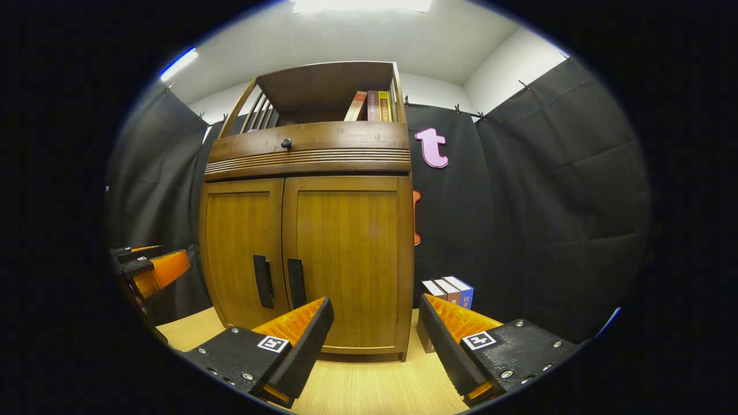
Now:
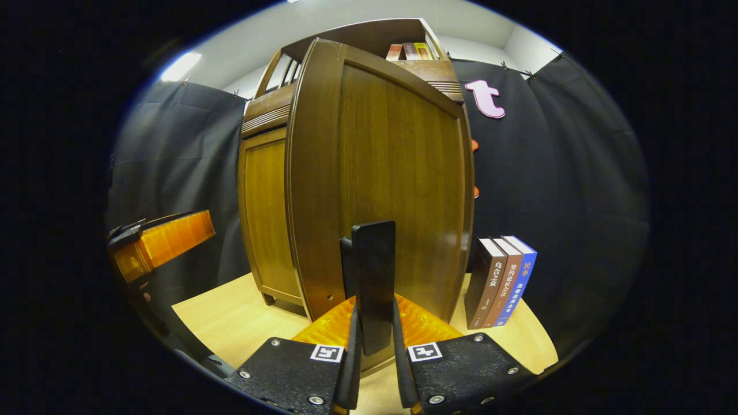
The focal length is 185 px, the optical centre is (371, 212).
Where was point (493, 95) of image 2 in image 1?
[440, 144]
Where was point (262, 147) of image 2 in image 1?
[224, 195]
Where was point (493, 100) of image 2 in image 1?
[439, 149]
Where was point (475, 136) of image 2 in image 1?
[418, 187]
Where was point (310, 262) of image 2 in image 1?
moved
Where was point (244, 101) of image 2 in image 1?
[206, 127]
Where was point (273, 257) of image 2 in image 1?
[236, 299]
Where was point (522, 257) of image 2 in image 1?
[461, 294]
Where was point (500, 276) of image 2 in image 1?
hidden
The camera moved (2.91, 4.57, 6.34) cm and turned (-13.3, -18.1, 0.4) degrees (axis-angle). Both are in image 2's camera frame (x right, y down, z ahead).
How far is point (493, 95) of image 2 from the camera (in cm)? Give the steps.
Same point in image 1: (440, 144)
Lens distortion: too large to triangulate
Estimated depth ≈ 61.8 cm
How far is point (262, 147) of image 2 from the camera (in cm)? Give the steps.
Same point in image 1: (224, 195)
Lens distortion: too large to triangulate
Estimated depth ≈ 39.4 cm
